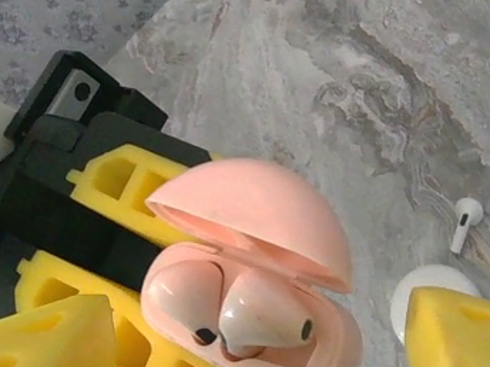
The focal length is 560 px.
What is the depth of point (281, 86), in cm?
47.7
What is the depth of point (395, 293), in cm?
32.1
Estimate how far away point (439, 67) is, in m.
0.394
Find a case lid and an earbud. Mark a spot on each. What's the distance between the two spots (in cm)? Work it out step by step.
Case lid: at (249, 206), depth ≈ 10.3 cm
Earbud: at (262, 316), depth ≈ 9.9 cm
Offset in the image plane ≈ 1.9 cm
Depth offset = 10.3 - 9.9 = 0.4 cm
Straight-line distance = √(offset in the image plane² + depth offset²) = √(1.9² + 0.4²) = 1.9 cm
